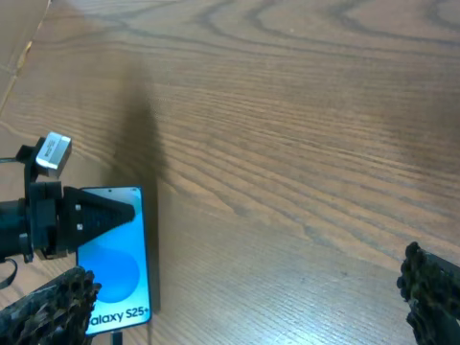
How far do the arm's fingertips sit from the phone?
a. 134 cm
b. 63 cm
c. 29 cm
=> c. 29 cm
